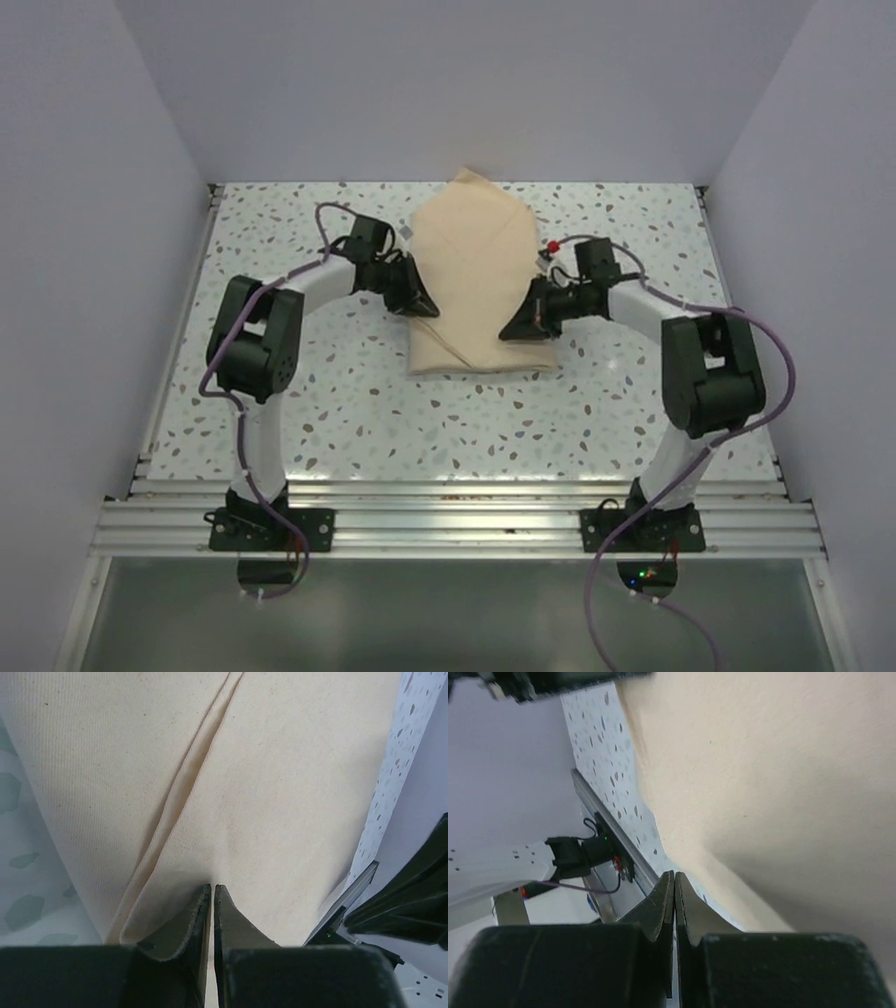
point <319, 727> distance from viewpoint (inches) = 8
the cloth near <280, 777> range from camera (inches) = 7
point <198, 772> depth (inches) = 5
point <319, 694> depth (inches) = 7
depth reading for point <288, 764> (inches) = 8
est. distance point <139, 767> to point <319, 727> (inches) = 6
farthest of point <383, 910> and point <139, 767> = point <383, 910>
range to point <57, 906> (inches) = 5
